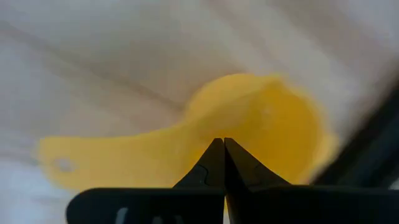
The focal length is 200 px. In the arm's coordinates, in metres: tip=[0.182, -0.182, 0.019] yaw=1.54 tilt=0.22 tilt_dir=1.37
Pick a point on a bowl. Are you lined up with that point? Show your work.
Bowl: at (206, 127)
Going straight down, the gripper lands at: (204, 117)
Offset right in the picture ≈ 0.001 m
Offset up in the picture ≈ -0.008 m
Picture right, in the arm's axes = (cos(yaw), sin(yaw)) = (cos(1.54), sin(1.54)) = (0.031, 1.000)
Picture up, in the arm's axes = (-sin(yaw), cos(yaw)) = (-1.000, 0.031)
Move = offset right * picture right + offset up * picture up = 0.001 * (0.031, 1.000) + (-0.008) * (-1.000, 0.031) = (0.008, 0.001) m
New position = tip + move = (0.182, -0.182) + (0.008, 0.001) = (0.190, -0.181) m
Distance to move = sqrt(0.008^2 + 0.001^2) = 0.008 m
Lined up (within 0.02 m)? 0.008 < 0.02, so yes
